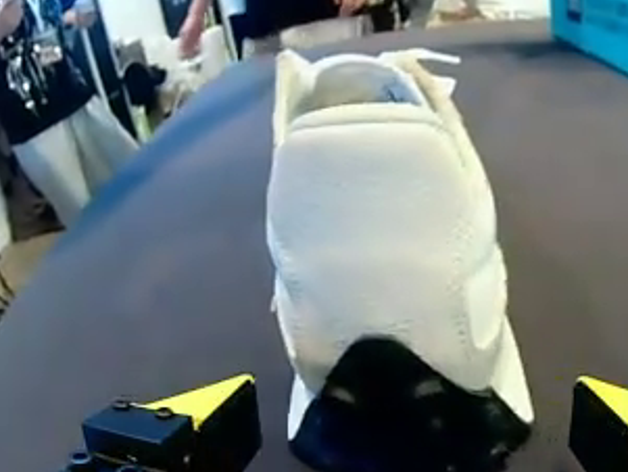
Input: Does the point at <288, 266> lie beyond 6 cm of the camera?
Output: Yes.
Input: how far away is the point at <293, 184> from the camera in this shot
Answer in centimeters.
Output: It's about 9.3 cm away.
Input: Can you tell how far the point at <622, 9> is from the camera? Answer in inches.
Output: I'd say 14.4 in.
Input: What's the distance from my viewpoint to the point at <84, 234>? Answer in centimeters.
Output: That's 38.6 cm.
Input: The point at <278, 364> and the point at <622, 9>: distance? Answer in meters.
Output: Somewhere around 0.515 m.
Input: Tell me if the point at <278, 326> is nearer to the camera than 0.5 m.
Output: Yes.
